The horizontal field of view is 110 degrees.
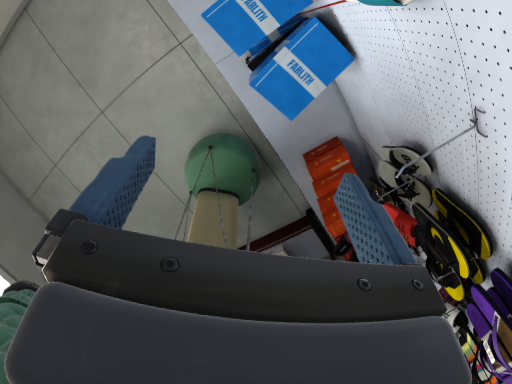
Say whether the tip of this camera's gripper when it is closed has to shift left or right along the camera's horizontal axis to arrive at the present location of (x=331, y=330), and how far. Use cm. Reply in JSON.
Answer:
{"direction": "right", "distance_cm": 2.0}

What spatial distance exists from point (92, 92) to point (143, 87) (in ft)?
1.347

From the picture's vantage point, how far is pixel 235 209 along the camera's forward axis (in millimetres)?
1668

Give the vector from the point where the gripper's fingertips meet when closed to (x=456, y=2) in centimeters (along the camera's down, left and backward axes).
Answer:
(-25.3, -28.4, -7.8)

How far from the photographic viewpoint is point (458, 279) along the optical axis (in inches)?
21.16

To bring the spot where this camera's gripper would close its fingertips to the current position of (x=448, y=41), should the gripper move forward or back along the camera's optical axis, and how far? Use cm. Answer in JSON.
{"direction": "forward", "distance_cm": 15.7}

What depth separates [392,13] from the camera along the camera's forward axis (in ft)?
1.378

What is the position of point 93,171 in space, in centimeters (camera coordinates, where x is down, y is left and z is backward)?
(-16.8, 133.5, -190.7)

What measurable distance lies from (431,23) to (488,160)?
0.888ft

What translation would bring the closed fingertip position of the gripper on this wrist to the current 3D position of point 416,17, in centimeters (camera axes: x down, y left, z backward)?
(-30.6, -29.6, -19.9)

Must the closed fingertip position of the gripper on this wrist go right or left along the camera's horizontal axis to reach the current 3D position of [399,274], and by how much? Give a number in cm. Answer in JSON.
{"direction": "right", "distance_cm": 4.7}

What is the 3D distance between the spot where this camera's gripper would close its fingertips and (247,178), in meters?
1.587

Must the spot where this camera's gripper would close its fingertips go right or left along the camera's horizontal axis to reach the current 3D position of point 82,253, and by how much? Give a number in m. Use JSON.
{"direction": "left", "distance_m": 0.038}

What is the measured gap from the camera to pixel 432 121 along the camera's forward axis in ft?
1.778

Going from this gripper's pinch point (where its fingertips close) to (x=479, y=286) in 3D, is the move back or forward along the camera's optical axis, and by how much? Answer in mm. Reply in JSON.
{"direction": "forward", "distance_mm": 230}

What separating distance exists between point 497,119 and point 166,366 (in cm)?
49.2

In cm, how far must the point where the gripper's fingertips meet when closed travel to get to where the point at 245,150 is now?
154.9

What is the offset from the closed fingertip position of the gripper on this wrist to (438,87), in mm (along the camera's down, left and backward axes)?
(-202, -379, -277)

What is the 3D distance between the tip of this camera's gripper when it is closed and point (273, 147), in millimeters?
1566

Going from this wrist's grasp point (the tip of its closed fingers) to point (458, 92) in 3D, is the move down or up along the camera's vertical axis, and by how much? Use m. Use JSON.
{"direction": "up", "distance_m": 0.169}
